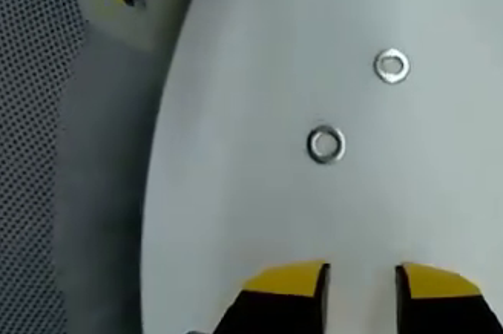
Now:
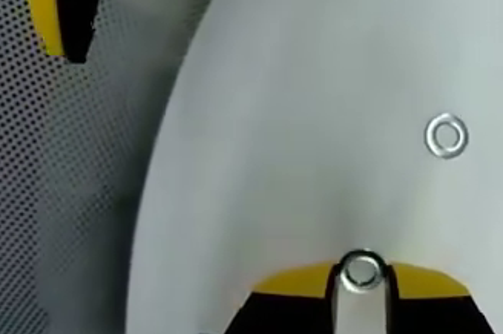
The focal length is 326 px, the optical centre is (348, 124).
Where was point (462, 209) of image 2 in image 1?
[418, 120]
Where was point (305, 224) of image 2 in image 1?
[290, 155]
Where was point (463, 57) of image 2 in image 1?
[394, 7]
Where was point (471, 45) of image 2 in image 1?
out of view
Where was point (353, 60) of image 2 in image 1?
[307, 25]
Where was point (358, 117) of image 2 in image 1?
[318, 64]
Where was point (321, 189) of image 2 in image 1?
[298, 124]
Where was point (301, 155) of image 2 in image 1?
[278, 101]
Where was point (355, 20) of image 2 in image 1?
out of view
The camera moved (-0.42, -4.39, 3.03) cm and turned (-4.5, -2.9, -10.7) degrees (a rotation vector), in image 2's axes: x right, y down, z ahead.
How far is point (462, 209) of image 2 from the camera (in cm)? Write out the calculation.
Match in image 1: (418, 120)
Lens distortion: too large to triangulate
Depth by eye ≈ 13.2 cm
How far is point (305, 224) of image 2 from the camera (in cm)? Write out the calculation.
Match in image 1: (290, 155)
Lens distortion: small
With the camera's turn undone = (290, 155) rotated by (4.5, 2.9, 10.7) degrees = (305, 120)
Shift in y = 120 − 224 = -104 px
Pixels from centre = 120 − 124 = -4 px
Depth = (focal length × move down − pixels from centre × move ahead) ÷ shift = (326 × (-4.39) − (-4) × 3.03) ÷ (-104) = (-1431.14 − (-12.12)) ÷ (-104) = -1419.02 ÷ (-104) = 13.6 cm
